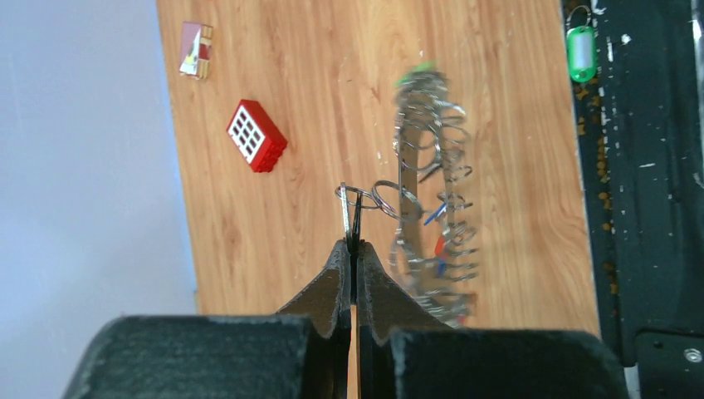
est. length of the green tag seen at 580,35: 4.8 centimetres
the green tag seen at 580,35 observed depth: 31.3 centimetres
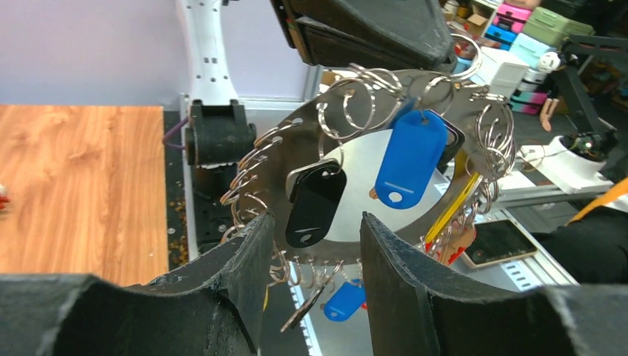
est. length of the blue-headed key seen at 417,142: 4.4 centimetres
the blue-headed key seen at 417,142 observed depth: 12.6 centimetres
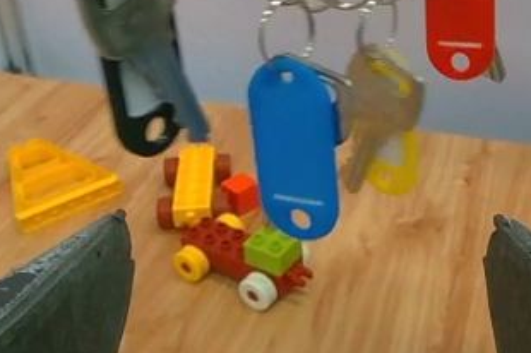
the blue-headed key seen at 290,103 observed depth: 18.1 centimetres
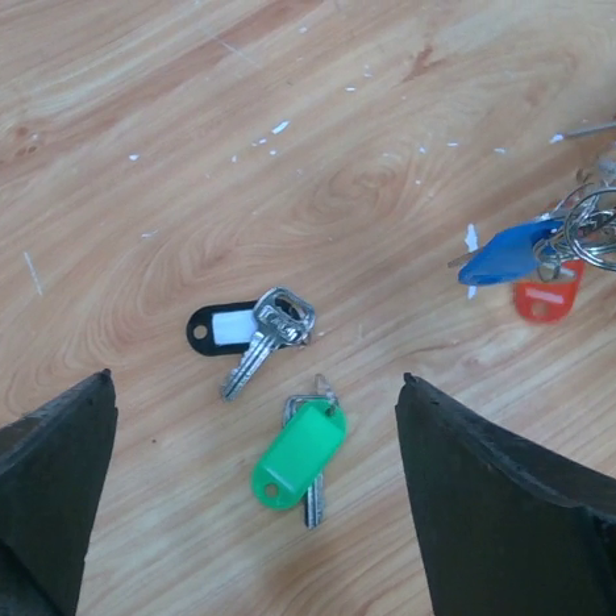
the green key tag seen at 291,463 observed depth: 22.5 centimetres
